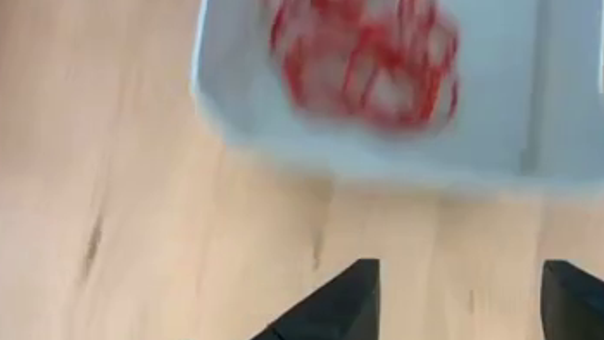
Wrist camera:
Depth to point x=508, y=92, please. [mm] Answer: 240 mm
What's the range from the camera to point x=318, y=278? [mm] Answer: 232 mm
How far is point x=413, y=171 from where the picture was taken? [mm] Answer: 230 mm
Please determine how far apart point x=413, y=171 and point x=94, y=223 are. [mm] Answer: 128 mm
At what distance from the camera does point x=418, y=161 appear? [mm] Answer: 235 mm
